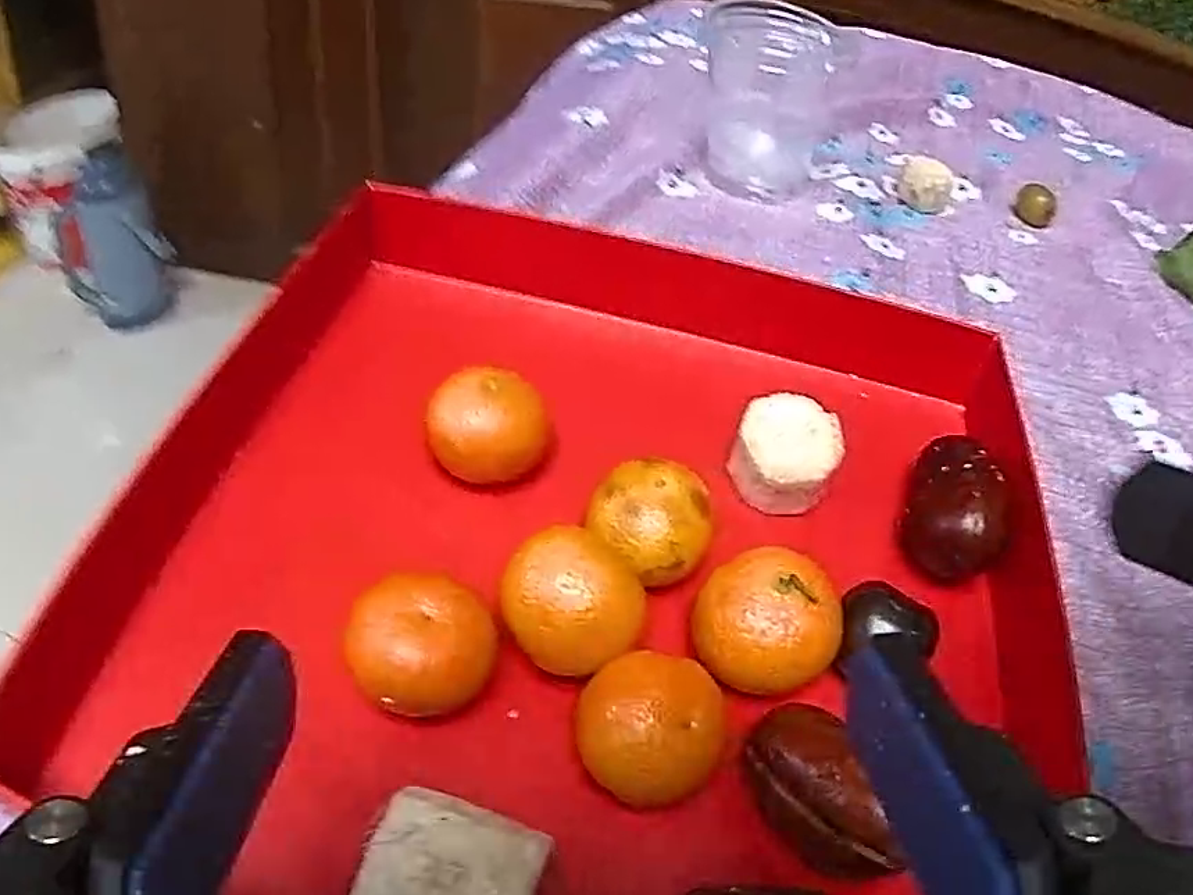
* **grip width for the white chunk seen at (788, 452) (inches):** 1.2
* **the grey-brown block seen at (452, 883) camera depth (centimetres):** 12.8
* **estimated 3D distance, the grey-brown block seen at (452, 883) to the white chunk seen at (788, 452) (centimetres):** 15.1
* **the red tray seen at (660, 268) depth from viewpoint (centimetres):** 29.1
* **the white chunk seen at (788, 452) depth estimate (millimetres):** 236
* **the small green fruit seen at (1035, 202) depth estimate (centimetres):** 41.4
